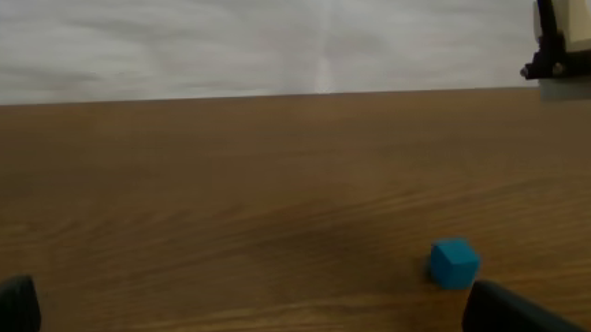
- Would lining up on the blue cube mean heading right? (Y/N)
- Y
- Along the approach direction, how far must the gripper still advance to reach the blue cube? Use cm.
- 19.7 cm
